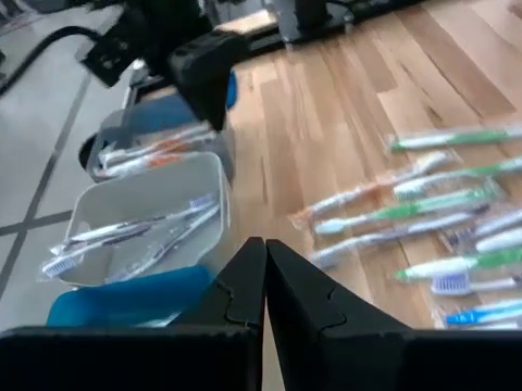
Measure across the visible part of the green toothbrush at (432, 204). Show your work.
Physical span ~ 18.9 cm
Edge pixels: (315, 233), (499, 189)
Span in the image = sqrt((499 - 315)**2 + (233 - 189)**2) = 189 px
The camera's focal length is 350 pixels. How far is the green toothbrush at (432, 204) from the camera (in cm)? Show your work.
Distance from the camera = focal length * physical span / span in the image = 350 * 18.9 / 189 = 35.0 cm
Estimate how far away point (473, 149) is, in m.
0.395
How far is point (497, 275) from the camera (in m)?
0.306
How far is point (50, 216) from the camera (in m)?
2.028
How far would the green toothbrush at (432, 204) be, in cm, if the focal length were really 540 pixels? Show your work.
Distance from the camera = focal length * physical span / span in the image = 540 * 18.9 / 189 = 54.0 cm
